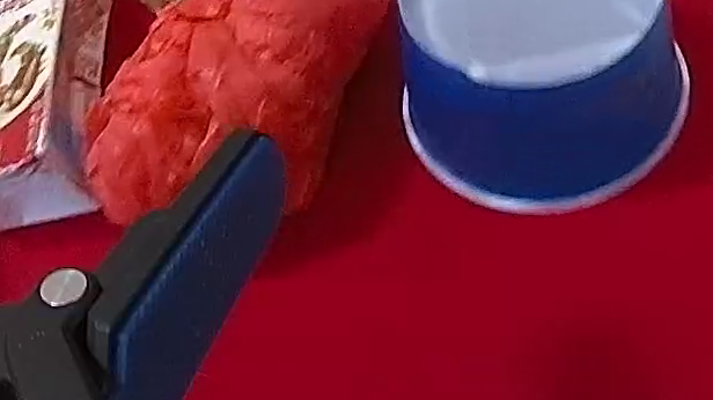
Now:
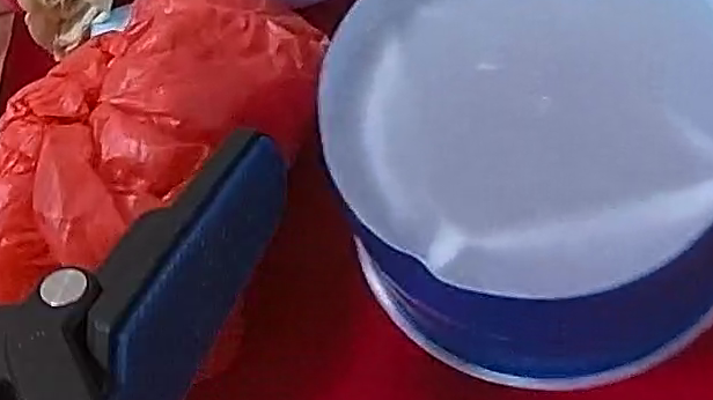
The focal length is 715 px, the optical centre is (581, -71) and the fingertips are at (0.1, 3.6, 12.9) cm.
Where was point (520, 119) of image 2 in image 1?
[520, 7]
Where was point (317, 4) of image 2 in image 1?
out of view
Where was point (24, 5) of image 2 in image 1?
out of view
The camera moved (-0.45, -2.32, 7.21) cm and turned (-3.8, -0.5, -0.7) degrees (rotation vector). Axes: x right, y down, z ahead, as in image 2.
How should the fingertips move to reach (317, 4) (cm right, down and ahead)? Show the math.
Same point in image 1: out of view, so can't triangulate
Depth by eye ≈ 16.6 cm
Right of the camera ≈ -6.5 cm
Down from the camera ≈ 1.8 cm
Offset = (right, down, depth) - fingertips = (-6.5, 1.8, 16.6) - (0.1, 3.6, 12.9) = (-6.6, -1.8, 3.7) cm
Would the fingertips close on that exact spot? no
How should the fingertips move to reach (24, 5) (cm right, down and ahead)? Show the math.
Same point in image 1: out of view, so can't triangulate
Depth by eye ≈ 15.2 cm
Right of the camera ≈ -15.4 cm
Down from the camera ≈ 2.1 cm
Offset = (right, down, depth) - fingertips = (-15.4, 2.1, 15.2) - (0.1, 3.6, 12.9) = (-15.5, -1.5, 2.3) cm
Would the fingertips close on that exact spot? no
